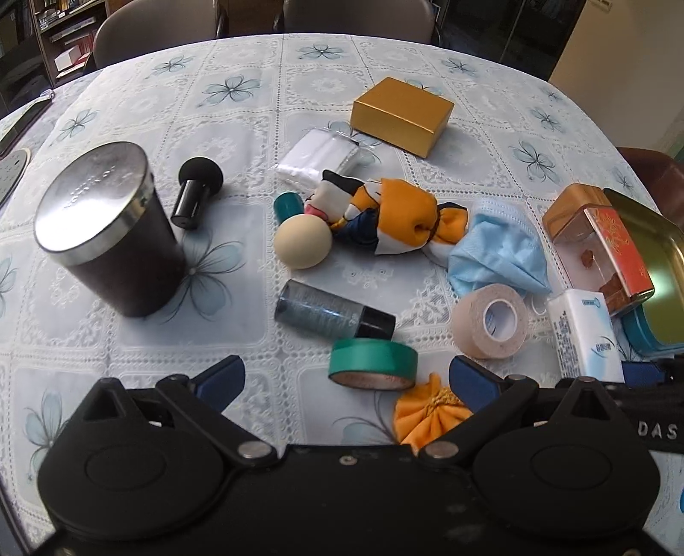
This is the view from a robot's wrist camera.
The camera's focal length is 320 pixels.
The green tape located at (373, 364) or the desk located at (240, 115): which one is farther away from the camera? the desk
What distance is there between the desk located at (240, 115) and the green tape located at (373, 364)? about 30.8 cm
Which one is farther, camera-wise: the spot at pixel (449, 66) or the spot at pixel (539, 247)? the spot at pixel (449, 66)
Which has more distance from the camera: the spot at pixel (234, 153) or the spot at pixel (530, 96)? the spot at pixel (530, 96)
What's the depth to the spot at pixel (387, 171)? about 28.9 cm
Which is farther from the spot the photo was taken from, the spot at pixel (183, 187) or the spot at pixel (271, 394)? the spot at pixel (183, 187)
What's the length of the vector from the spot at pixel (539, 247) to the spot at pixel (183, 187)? about 28.3 cm
